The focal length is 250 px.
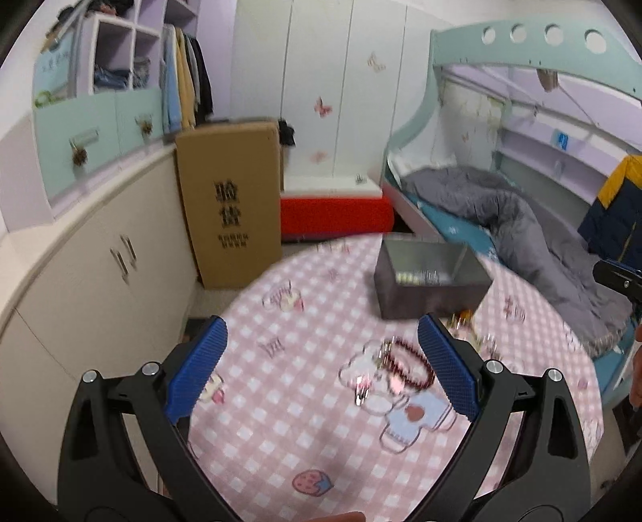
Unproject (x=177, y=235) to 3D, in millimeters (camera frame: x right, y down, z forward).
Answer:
(-631, -54, 951)

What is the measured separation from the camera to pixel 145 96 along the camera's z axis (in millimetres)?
650

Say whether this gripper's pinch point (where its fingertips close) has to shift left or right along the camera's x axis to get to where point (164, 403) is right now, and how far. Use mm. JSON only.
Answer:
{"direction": "left", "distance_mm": 47}

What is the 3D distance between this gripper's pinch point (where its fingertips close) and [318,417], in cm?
13.4

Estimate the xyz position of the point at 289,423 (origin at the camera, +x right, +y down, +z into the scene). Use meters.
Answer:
(-0.030, 0.157, 0.182)

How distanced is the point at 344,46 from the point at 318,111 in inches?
19.88

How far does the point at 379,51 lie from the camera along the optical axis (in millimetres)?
1257

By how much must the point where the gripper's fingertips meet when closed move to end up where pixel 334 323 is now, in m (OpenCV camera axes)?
(0.015, 0.055, 0.156)

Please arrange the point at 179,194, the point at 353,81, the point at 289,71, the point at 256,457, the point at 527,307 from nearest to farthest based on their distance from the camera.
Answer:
the point at 256,457, the point at 527,307, the point at 179,194, the point at 289,71, the point at 353,81

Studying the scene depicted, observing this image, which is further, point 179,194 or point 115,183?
point 179,194

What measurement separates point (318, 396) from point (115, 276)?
0.629 m

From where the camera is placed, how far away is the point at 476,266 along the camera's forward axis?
0.304 metres

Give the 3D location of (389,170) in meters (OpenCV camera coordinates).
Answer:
(0.474, -0.554, 1.676)

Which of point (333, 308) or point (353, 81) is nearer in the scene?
point (333, 308)

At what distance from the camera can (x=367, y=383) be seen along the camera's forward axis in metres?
0.222

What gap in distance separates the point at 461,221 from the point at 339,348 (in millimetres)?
1209

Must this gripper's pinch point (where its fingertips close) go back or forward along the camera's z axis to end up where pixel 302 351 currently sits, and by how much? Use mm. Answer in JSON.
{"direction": "forward", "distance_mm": 120}

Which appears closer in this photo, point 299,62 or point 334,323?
point 334,323

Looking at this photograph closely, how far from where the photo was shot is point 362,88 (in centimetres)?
140.9

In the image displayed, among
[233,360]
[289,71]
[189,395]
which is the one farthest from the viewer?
[289,71]

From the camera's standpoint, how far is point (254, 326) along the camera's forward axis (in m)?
0.273

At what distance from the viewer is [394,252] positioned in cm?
34.2

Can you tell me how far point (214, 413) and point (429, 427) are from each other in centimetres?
20.5

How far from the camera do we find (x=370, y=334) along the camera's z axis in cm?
27.6

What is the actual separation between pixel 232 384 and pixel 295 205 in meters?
1.294

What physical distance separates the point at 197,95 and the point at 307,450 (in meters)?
1.461

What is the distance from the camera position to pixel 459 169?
1492 mm
